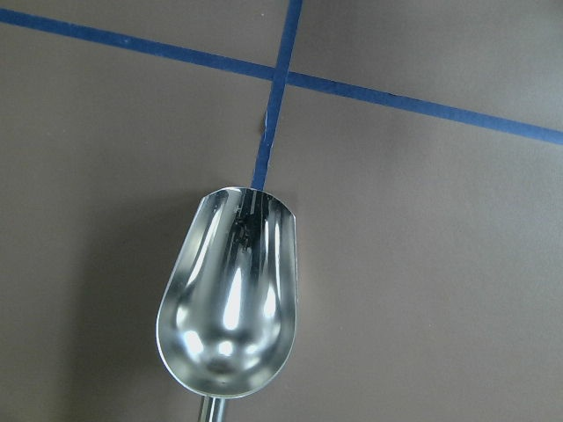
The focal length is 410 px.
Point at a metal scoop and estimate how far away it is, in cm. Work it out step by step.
Position in the image: (227, 312)
Edges: (226, 188), (226, 397)
Span in pixels = 397 - 188 = 209 px
Real span ≈ 15.0 cm
Distance from the camera = focal length · real span / span in pixels = 410 · 15.0 / 209 = 29.4 cm
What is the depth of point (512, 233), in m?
0.335
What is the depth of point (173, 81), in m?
0.312
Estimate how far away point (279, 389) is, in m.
0.336
